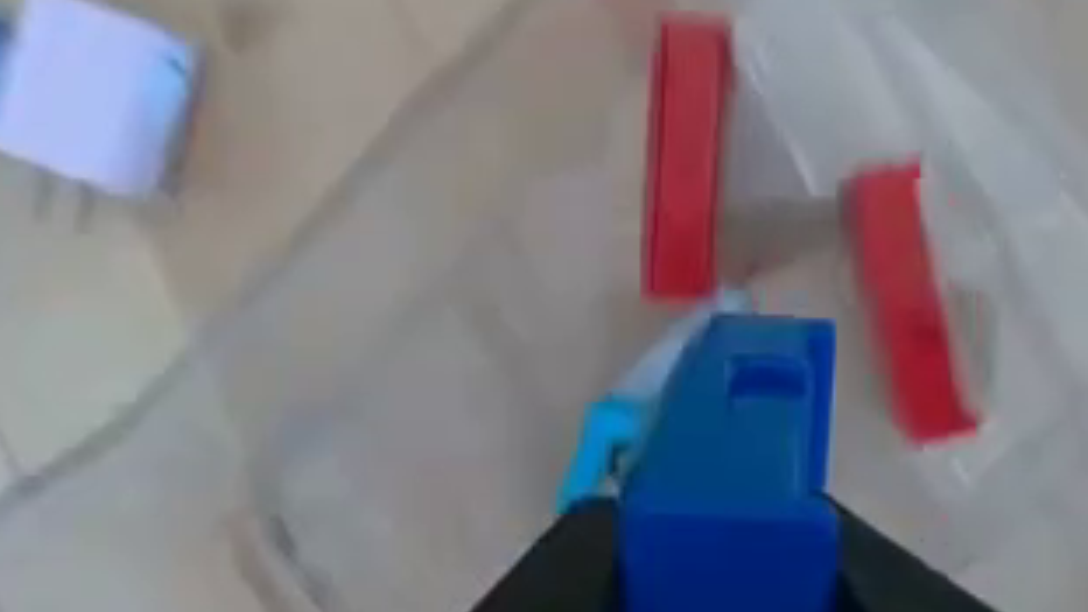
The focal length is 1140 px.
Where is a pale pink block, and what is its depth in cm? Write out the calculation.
Position in the image: (96, 78)
Opposite edges: (63, 176), (121, 11)
Size in the image = sqrt((121 - 63)^2 + (176 - 11)^2) = 175 px
Real size ≈ 4.4 cm
Depth = focal length * real size / size in the image = 1140 * 4.4 / 175 = 28.7 cm
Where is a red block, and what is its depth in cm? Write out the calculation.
Position in the image: (694, 64)
Opposite edges: (674, 300), (697, 18)
Size in the image = sqrt((697 - 674)^2 + (300 - 18)^2) = 283 px
Real size ≈ 6.1 cm
Depth = focal length * real size / size in the image = 1140 * 6.1 / 283 = 24.6 cm
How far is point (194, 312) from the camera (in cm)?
31.0
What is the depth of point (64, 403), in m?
0.318
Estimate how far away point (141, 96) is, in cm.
28.5
